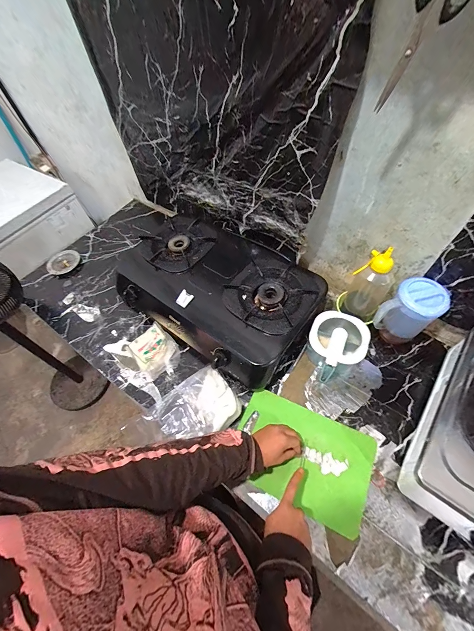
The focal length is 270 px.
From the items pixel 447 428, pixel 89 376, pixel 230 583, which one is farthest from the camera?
pixel 89 376

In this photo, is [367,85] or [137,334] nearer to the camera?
[367,85]

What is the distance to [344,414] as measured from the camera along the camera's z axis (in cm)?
67.0

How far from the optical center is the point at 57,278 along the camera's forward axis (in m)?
1.043

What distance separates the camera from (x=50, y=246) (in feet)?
4.329

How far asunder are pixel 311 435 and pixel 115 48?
3.755 ft

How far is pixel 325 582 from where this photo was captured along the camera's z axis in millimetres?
1120

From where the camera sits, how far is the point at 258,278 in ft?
2.555

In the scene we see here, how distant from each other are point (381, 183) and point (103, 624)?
2.409 feet

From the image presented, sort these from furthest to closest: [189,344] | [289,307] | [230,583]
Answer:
[189,344]
[289,307]
[230,583]

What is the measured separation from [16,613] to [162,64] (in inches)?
37.15

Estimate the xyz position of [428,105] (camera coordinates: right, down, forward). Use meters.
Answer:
(0.301, -0.329, 0.431)

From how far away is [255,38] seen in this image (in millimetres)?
509

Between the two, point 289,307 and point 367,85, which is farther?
point 289,307

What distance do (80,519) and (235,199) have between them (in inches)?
31.67

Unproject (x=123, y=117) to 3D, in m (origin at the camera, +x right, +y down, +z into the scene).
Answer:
(-0.380, -0.665, 0.923)

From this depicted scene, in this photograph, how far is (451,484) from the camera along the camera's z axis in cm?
48.9

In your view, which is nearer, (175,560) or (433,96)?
(175,560)

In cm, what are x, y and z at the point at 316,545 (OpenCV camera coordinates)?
(15.8, 45.7, 54.4)

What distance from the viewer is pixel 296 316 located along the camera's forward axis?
71.0cm

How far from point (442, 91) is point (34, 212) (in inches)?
58.70

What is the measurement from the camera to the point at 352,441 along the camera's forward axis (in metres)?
0.630

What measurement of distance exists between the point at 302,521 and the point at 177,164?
1.005m
